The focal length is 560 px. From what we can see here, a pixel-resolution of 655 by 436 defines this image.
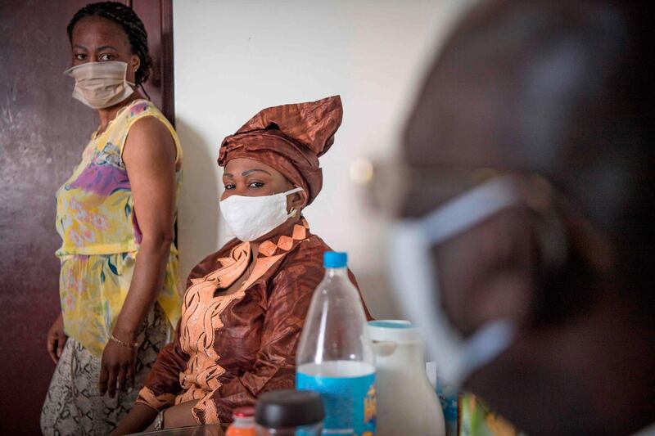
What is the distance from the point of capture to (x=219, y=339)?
48.8 inches

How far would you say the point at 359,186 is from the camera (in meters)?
1.19

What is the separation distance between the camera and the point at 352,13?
1.22m

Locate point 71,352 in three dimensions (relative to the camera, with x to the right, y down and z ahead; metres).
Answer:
(-0.69, 0.37, 1.53)

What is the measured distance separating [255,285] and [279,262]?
0.24ft

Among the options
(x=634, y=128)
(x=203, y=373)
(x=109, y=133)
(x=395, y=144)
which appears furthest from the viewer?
(x=109, y=133)

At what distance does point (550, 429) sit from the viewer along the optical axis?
784 millimetres

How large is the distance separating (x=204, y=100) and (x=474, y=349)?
0.93 metres

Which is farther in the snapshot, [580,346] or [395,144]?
[395,144]

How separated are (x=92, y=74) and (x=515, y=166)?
1201mm

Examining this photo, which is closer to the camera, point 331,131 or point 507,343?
point 507,343

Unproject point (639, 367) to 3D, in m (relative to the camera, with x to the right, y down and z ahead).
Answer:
(0.41, 0.20, 0.75)

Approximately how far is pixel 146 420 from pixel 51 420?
38 centimetres

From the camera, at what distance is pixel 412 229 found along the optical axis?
3.08 feet

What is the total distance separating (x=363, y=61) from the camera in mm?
1216

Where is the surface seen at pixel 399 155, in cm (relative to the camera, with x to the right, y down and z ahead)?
(13, -11, 101)

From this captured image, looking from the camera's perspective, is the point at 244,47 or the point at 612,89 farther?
the point at 244,47

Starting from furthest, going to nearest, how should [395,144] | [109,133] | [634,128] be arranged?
[109,133], [395,144], [634,128]

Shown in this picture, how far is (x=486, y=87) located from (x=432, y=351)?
0.42 metres

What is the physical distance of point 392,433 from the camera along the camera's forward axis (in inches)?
32.4

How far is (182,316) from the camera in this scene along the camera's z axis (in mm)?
1350

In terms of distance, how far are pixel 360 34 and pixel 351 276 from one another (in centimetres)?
52

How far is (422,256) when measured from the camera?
0.92m
